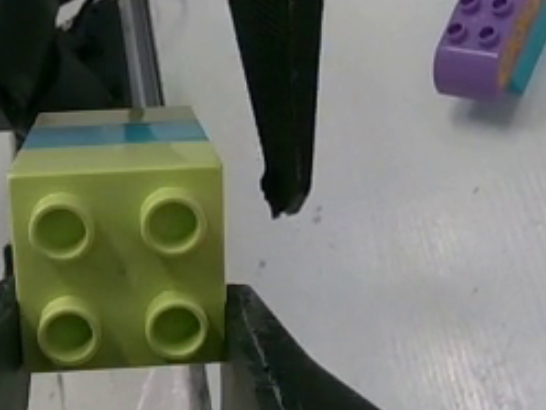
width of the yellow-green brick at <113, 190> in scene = 3.1 cm
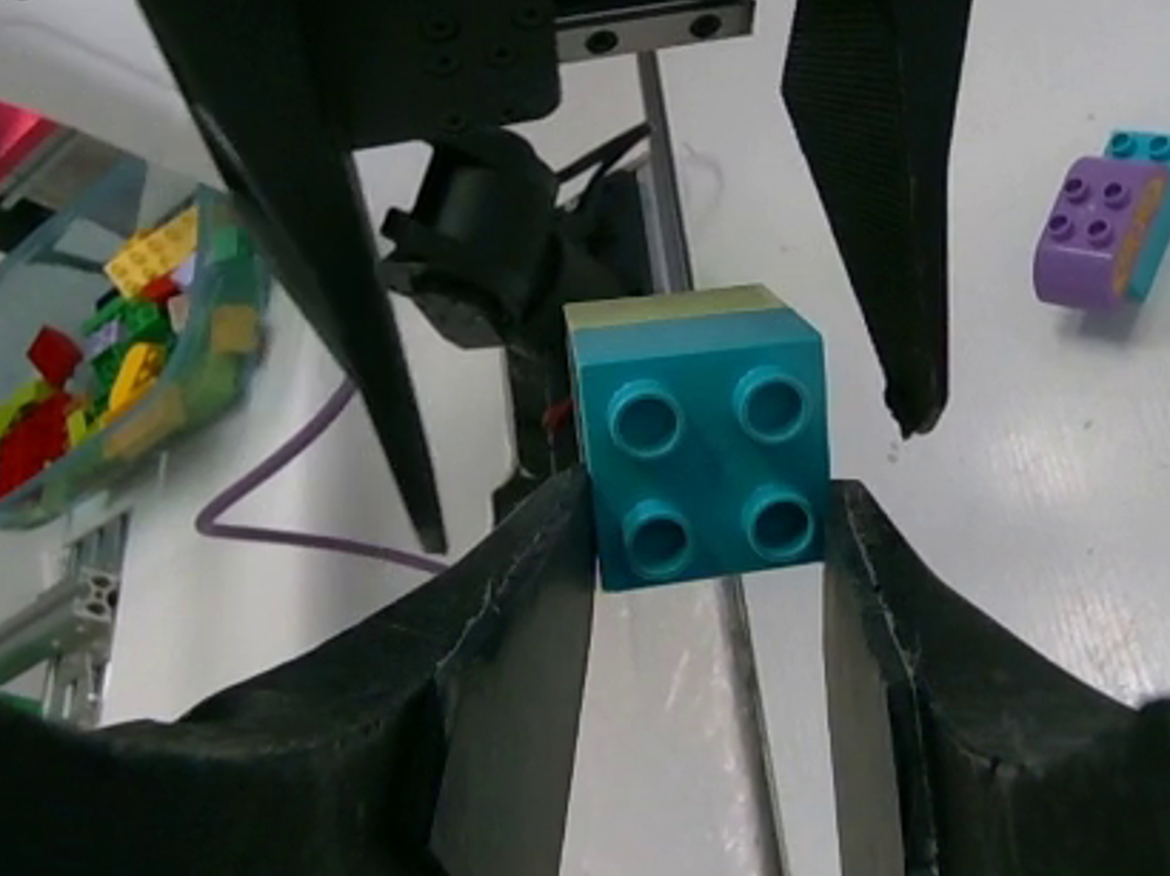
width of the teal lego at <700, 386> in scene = 3.2 cm
